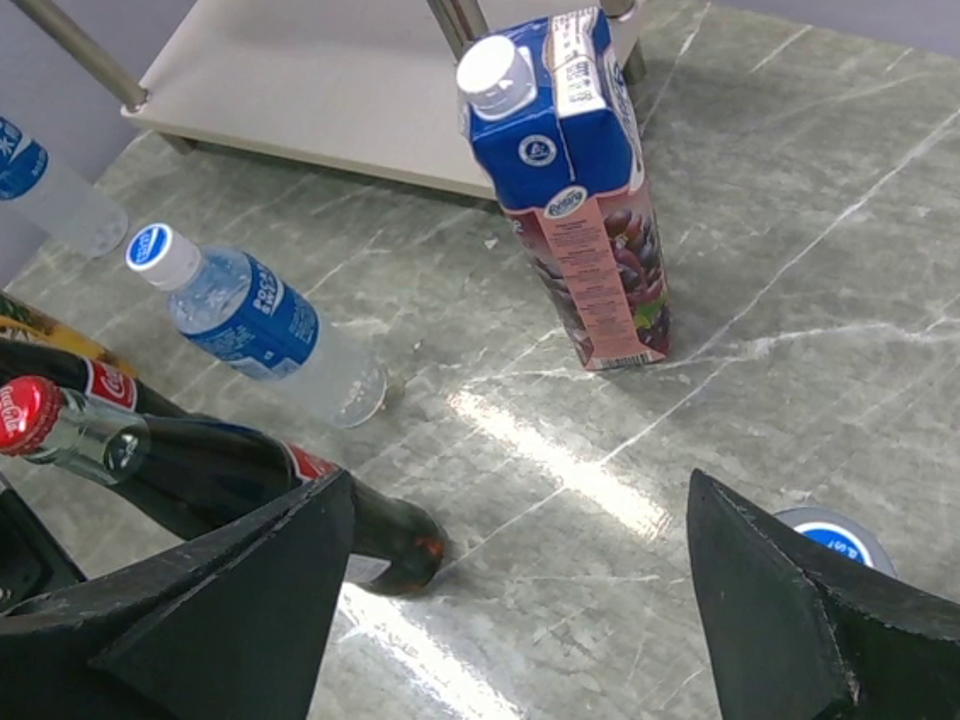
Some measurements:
| the Pocari Sweat bottle at (230, 305) width across | 6.1 centimeters |
| distance from the Pocari Sweat bottle at (230, 305) to the cola bottle at (193, 475) | 14.0 centimeters |
| closer to viewer the juice carton at (548, 118) vs the Pocari Sweat bottle at (230, 305) | the juice carton |
